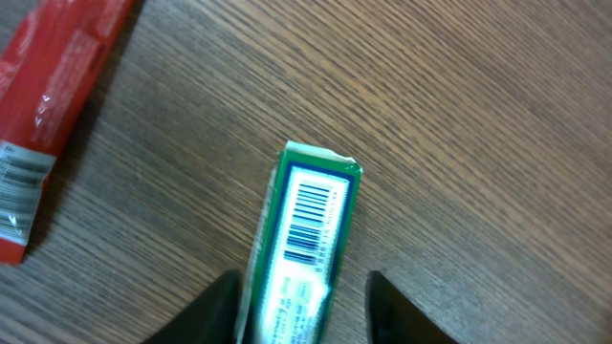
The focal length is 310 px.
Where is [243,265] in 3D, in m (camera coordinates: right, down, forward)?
(-0.023, 0.037, 0.122)

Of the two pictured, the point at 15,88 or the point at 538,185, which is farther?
the point at 538,185

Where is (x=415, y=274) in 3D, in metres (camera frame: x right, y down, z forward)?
(0.048, 0.044, 0.132)

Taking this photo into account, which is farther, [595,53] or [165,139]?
[595,53]

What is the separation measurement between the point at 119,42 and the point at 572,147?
20.0cm

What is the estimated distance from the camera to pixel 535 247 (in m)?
0.140

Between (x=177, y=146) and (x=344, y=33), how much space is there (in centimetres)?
8.1

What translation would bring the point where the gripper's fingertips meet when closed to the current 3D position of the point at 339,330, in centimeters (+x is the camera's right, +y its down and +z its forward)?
(1.5, 3.1, 3.2)

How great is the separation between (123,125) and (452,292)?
5.95 inches

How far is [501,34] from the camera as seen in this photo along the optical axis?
5.44 inches

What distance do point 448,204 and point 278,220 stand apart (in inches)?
3.34

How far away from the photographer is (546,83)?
141 mm

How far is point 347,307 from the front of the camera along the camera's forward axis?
127 millimetres

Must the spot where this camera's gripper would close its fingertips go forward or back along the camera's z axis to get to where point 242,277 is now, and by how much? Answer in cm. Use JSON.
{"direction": "forward", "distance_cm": 2.7}

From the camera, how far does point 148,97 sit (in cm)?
11.7

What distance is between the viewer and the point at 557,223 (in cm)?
14.1

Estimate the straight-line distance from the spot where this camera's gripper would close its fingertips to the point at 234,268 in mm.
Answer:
38

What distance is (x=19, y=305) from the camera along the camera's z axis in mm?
111

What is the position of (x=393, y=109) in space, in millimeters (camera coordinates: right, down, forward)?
(38, -26, 131)

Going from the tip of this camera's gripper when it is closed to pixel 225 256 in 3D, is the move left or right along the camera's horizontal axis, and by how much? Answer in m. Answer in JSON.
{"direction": "left", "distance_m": 0.030}

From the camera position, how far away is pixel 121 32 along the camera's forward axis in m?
0.117

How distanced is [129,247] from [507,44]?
18.1 cm

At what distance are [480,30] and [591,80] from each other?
0.198 ft

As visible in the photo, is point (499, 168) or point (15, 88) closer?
point (15, 88)

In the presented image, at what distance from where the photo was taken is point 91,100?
0.115 m
